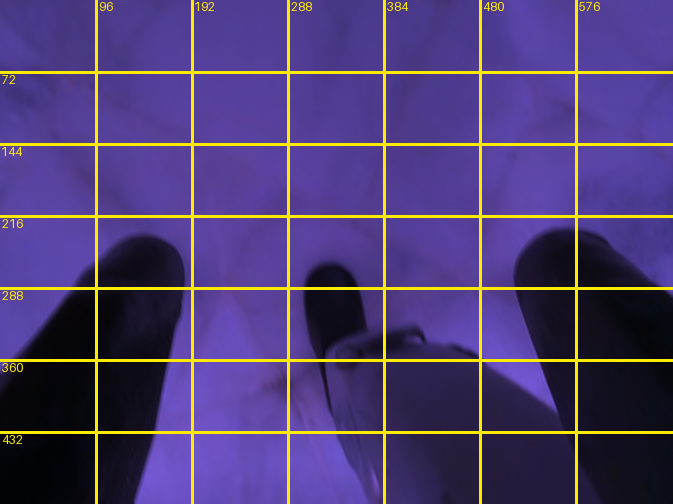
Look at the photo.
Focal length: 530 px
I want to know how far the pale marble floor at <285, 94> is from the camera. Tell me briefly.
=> The pale marble floor at <285, 94> is at a depth of 60.5 centimetres.
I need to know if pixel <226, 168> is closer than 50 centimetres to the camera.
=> no
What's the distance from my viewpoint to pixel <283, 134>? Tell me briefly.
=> The range from the camera to pixel <283, 134> is 60.8 centimetres.
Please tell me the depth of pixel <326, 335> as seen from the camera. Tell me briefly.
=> Pixel <326, 335> is at a depth of 57.6 centimetres.
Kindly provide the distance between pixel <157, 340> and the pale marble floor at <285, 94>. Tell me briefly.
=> Between pixel <157, 340> and the pale marble floor at <285, 94>, the distance is 56.0 centimetres.
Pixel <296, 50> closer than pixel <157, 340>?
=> no
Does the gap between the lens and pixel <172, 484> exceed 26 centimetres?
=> yes
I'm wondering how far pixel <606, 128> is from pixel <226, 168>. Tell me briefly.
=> Measured in 3D, the distance from pixel <226, 168> to pixel <606, 128> is 45.4 centimetres.
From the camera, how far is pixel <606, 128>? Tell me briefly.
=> The estimated depth of pixel <606, 128> from the camera is 62.2 centimetres.
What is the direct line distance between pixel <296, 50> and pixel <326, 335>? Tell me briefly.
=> The 3D distance between pixel <296, 50> and pixel <326, 335> comes to 33.2 centimetres.
